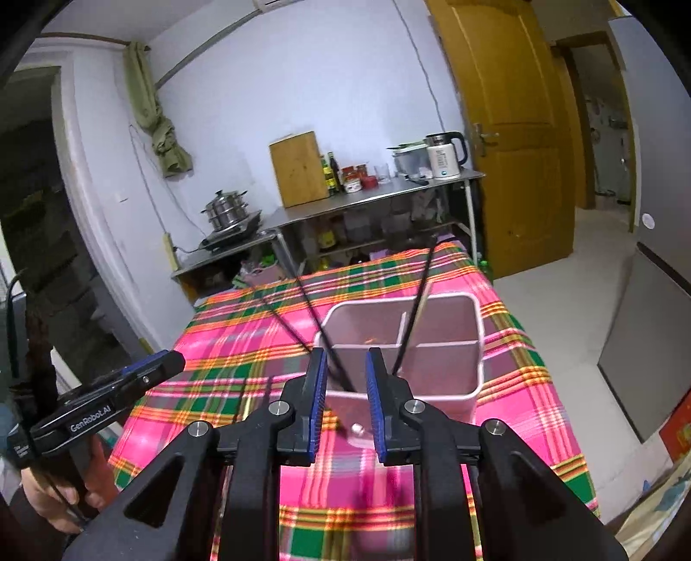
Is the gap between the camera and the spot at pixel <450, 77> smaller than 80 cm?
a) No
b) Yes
a
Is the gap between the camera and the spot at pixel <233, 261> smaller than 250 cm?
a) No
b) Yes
b
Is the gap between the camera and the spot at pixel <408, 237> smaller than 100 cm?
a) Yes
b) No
b
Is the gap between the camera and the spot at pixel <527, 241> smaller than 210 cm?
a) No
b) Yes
b
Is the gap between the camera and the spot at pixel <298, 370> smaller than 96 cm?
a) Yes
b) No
a
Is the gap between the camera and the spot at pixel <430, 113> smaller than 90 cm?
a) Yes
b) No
b
